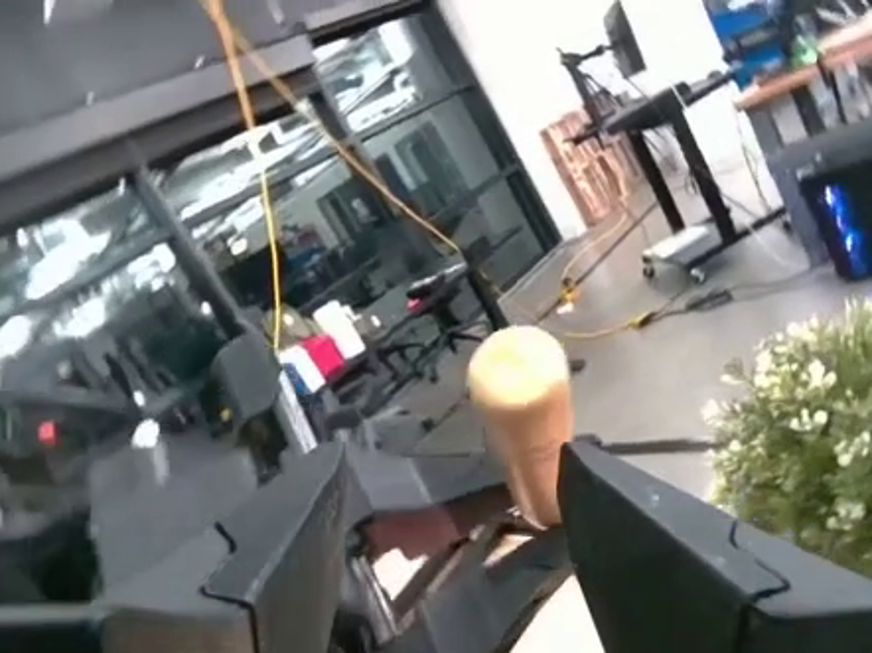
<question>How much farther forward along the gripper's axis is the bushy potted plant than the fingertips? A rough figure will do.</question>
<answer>18 cm in the pointing direction.</answer>
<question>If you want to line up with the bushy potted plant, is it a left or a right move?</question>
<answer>From what I can see, right.</answer>
